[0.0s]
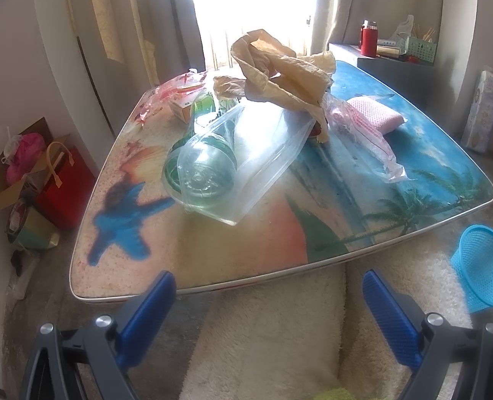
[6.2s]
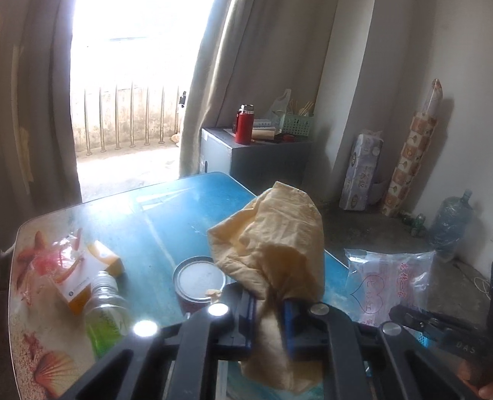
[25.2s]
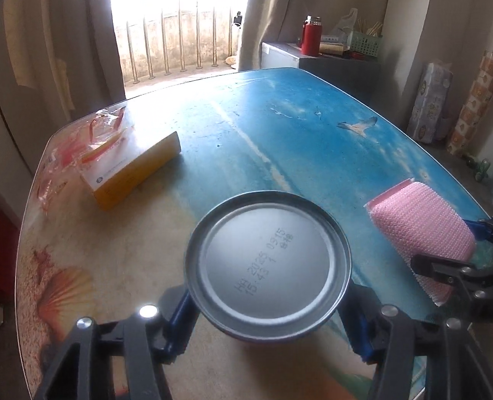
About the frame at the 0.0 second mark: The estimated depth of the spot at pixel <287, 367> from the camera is 15.4cm.
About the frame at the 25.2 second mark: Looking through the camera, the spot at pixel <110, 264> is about 17.9cm away.
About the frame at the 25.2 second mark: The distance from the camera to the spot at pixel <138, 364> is 4.9cm.
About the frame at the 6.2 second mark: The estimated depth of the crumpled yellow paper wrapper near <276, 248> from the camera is 9.3cm.
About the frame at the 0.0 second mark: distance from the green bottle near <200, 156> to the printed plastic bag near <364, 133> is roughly 15.1cm
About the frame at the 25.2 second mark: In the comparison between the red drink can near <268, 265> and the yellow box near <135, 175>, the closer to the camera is the red drink can.
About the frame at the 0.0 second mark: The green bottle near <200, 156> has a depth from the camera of 19.7cm.
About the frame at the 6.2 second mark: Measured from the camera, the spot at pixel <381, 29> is 96.3cm away.
